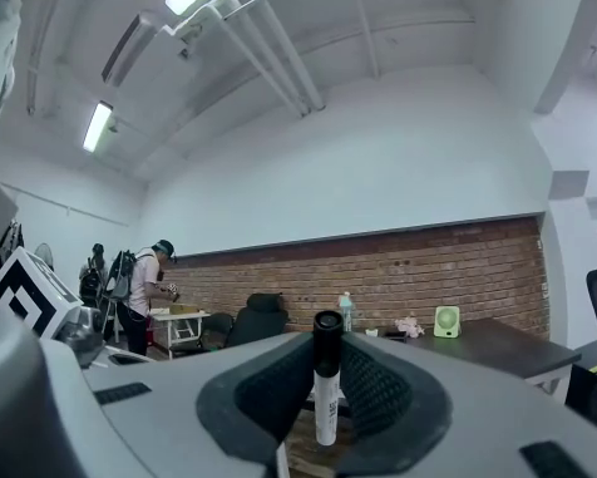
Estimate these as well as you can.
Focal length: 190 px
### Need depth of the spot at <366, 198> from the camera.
Roughly 1.30m.

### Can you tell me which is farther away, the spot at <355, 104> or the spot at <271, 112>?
The spot at <271, 112> is more distant.

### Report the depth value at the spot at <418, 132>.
I'd estimate 1.20m.

